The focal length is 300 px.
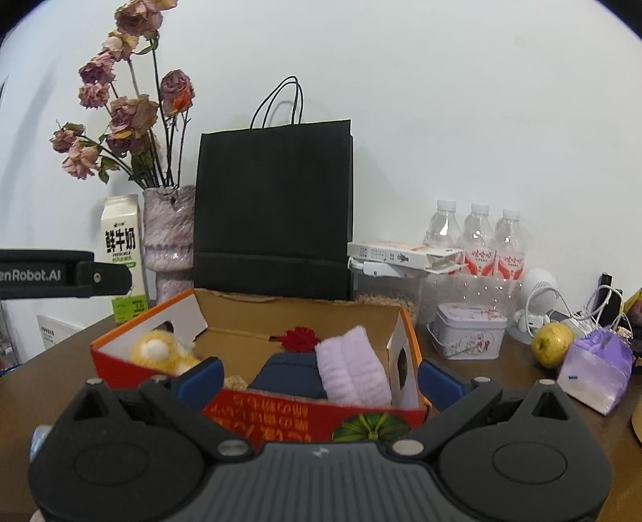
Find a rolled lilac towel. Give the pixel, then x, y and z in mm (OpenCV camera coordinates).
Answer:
[353,371], at (27, 71, 252)

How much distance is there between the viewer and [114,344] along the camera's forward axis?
0.893ft

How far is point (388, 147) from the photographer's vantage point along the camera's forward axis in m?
0.467

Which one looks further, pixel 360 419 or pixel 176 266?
pixel 176 266

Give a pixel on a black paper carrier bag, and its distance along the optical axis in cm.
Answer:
(273,209), 42.1 cm

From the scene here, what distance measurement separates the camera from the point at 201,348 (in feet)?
1.344

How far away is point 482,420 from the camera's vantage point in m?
0.070

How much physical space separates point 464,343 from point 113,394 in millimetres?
417

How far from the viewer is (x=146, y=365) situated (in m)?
0.233

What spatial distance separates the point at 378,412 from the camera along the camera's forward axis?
0.642 ft

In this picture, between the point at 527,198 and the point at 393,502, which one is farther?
the point at 527,198

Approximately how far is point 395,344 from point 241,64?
595 mm

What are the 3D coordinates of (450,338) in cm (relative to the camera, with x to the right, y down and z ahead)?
(18.2, 6.9, 39.2)

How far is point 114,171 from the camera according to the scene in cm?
57.5

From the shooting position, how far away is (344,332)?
1.399 ft

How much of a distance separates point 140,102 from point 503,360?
679 mm

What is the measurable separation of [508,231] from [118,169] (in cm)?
70.0

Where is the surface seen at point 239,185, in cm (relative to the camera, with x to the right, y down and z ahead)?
(-12.5, -15.8, 42.2)

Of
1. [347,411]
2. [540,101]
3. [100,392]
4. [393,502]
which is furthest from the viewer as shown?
[540,101]

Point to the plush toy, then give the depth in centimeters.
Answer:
(161, 353), 24.1 centimeters
